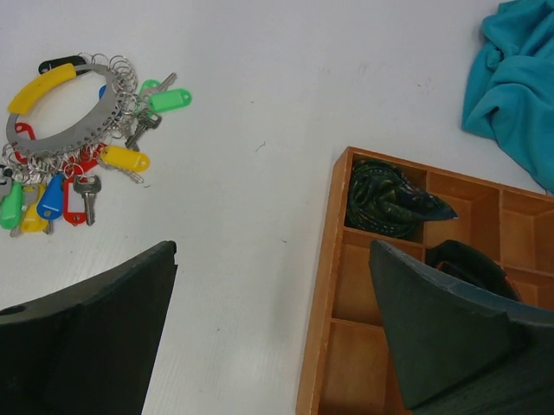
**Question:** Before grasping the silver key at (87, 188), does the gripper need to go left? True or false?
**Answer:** True.

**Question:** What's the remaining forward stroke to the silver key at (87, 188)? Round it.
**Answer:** Roughly 0.15 meters.

